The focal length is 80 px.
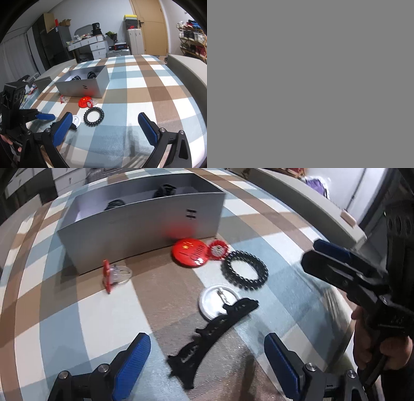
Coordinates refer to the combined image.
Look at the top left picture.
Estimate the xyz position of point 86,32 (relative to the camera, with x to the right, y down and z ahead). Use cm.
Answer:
(-51.0, -153.3, 169.8)

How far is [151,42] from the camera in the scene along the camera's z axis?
5.316 ft

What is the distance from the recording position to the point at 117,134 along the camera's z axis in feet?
0.44

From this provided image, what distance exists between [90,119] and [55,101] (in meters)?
0.19

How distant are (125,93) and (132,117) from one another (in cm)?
8.3

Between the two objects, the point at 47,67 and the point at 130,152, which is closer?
the point at 130,152

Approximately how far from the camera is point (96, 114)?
0.18 m

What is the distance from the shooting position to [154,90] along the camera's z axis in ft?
0.67

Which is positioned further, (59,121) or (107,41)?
(107,41)

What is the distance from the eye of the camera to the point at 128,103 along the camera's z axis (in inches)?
7.47

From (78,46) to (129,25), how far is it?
125.5cm

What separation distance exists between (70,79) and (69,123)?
28.2 centimetres

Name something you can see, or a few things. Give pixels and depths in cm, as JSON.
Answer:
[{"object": "worktop", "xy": [142, 82], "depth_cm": 24.5}]

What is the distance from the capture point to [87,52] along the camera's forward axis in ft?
6.83

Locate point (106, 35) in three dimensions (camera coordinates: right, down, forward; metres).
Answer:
(0.007, -1.394, 1.703)

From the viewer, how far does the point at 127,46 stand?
1.29 m

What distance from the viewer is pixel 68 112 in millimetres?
100

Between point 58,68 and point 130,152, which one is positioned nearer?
point 130,152
